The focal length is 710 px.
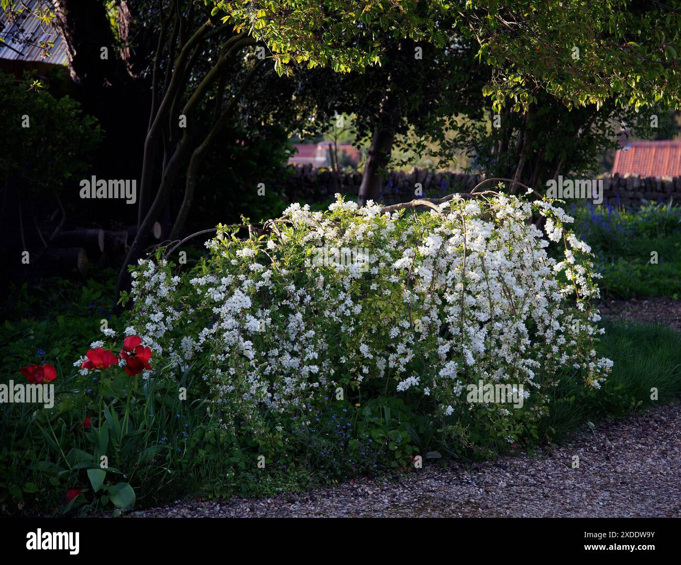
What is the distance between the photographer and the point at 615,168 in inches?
1133

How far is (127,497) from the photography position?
346cm

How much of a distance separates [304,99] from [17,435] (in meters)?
5.83

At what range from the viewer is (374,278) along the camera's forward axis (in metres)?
4.46

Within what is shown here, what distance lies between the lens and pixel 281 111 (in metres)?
8.77

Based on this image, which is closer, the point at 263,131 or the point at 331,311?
the point at 331,311

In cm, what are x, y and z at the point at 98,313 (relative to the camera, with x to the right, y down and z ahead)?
(-245, 31, 712)

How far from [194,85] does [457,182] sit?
3532mm

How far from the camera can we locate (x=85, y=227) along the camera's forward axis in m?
8.98

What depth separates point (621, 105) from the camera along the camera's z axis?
677cm

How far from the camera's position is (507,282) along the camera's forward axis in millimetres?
4355

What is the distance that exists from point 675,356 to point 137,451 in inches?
186

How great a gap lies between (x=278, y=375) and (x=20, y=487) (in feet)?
5.02

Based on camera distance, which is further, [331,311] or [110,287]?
[110,287]

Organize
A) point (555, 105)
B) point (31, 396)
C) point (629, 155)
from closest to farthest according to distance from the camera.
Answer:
1. point (31, 396)
2. point (555, 105)
3. point (629, 155)

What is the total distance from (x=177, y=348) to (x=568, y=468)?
2.55 meters

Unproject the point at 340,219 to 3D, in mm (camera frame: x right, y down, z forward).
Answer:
(2, -421, 4707)

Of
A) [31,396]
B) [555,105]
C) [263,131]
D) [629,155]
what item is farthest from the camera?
[629,155]

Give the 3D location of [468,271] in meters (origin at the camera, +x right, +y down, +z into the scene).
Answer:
(0.80, -0.07, 4.42)

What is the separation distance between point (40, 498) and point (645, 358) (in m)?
4.86

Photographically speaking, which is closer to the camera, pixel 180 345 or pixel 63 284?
pixel 180 345

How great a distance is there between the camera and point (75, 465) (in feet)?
11.6
